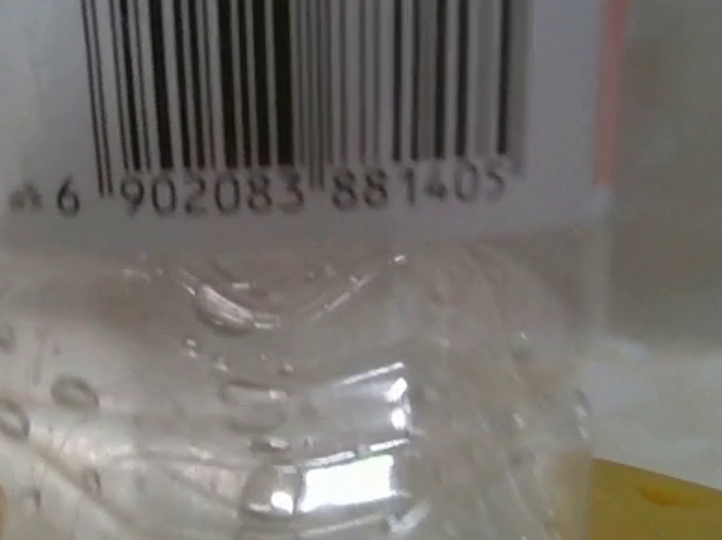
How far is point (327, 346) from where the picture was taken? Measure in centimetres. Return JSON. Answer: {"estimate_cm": 11.6}
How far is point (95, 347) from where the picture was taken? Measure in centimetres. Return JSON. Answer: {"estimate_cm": 11.3}
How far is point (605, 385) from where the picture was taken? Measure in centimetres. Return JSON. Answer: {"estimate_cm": 12.3}
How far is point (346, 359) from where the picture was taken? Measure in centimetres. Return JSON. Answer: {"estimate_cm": 11.7}
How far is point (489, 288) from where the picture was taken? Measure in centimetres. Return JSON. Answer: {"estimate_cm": 11.8}
